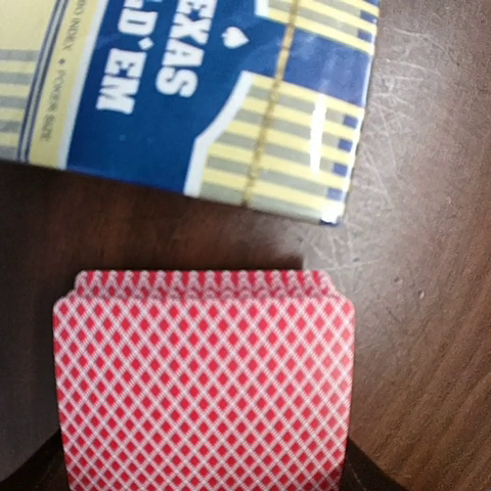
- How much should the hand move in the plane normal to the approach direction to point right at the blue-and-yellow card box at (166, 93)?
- left by 7 mm, up by 90 mm
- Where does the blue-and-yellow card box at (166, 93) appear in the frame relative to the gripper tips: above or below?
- above
